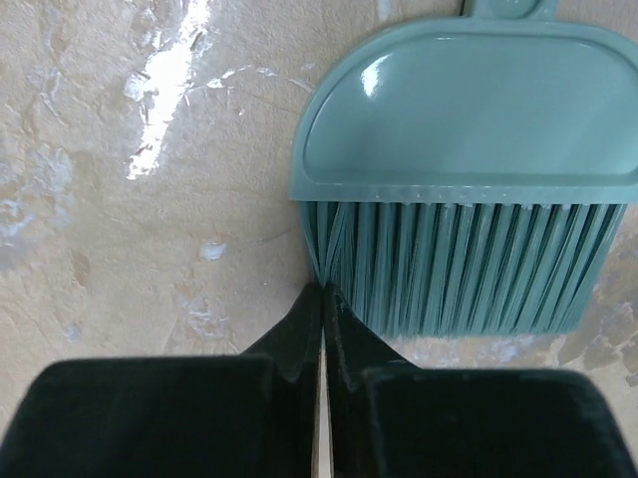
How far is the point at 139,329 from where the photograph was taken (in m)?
0.156

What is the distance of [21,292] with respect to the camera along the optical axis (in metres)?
0.146

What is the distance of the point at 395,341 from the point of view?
6.48 inches

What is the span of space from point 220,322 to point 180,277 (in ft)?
0.081

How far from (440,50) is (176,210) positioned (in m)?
0.098

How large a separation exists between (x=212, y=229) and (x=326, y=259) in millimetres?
42

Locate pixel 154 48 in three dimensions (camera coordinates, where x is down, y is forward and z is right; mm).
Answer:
(-57, 112, -50)

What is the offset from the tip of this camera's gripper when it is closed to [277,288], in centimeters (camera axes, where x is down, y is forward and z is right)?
(-0.1, 0.1, -1.7)

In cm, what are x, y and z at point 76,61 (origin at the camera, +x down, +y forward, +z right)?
(-5.3, 11.2, -7.3)

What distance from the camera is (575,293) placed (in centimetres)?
15.6

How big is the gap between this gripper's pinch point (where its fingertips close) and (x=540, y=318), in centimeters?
9.1

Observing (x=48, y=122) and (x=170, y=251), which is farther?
(x=170, y=251)

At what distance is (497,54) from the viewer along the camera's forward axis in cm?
11.3

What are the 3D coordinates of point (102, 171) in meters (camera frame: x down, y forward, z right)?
(-0.024, 0.127, -0.073)

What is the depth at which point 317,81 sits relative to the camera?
0.118m

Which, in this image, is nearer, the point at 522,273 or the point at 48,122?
the point at 48,122

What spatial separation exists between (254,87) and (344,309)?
0.072 m

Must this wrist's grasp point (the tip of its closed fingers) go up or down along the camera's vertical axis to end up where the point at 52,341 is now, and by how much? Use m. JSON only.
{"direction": "down", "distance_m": 0.021}

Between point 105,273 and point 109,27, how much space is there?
0.083 meters

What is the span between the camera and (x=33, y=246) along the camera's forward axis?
13.7cm

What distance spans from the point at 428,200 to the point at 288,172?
4.8 centimetres

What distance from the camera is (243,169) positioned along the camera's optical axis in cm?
12.9

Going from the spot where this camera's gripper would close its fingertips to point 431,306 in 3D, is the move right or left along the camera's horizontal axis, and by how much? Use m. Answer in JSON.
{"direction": "right", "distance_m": 0.042}

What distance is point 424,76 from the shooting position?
4.54 inches

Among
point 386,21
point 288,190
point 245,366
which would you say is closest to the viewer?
point 245,366

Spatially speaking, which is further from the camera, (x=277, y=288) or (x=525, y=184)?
(x=277, y=288)

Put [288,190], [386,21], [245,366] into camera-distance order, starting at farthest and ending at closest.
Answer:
[288,190]
[386,21]
[245,366]
